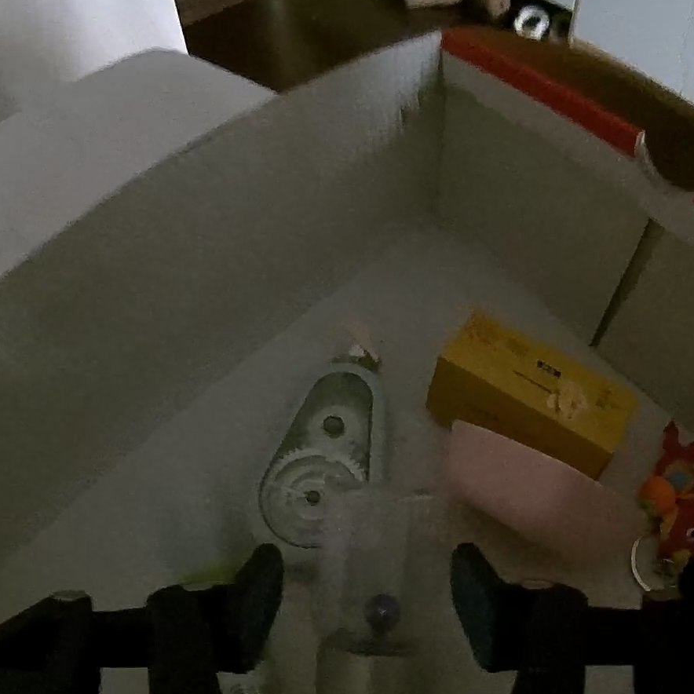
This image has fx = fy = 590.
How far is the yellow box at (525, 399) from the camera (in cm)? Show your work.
Actual size: about 6.8 cm
Edge pixels: (439, 357), (619, 446)
Size in pixels = sqrt((619 - 439)^2 + (446 - 357)^2) = 201 px
Depth = focal length * actual size / size in pixels = 590 * 6.8 / 201 = 20.0 cm
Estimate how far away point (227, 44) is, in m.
1.690
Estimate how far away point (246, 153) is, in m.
0.169
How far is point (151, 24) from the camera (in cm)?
90.1
